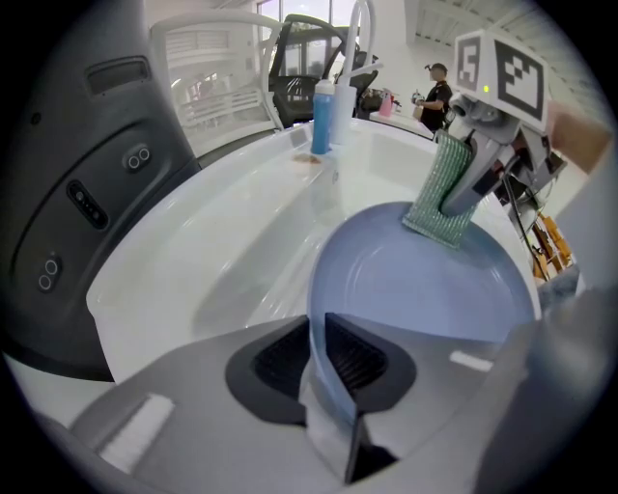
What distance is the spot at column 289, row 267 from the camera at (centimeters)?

16.8 cm.

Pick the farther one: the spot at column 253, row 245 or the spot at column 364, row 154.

The spot at column 364, row 154.

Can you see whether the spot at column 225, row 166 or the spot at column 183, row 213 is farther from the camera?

The spot at column 225, row 166.

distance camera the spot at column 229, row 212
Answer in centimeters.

13.2 cm.

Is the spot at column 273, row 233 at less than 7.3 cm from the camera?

No.

